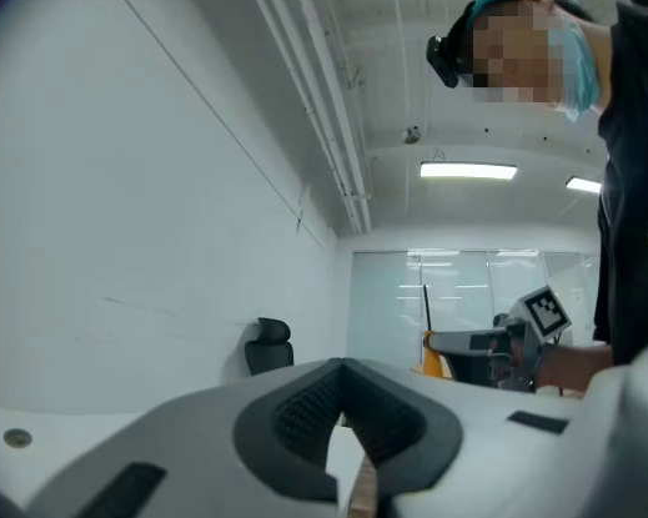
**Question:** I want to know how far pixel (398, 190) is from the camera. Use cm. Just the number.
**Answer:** 325.8

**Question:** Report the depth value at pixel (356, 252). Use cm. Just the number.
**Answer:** 302.5

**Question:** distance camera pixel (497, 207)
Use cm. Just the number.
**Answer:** 253.9

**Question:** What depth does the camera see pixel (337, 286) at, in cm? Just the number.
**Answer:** 287.4

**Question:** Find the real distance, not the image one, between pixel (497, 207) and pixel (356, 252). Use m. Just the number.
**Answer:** 2.748

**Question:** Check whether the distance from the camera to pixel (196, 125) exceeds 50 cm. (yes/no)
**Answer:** yes

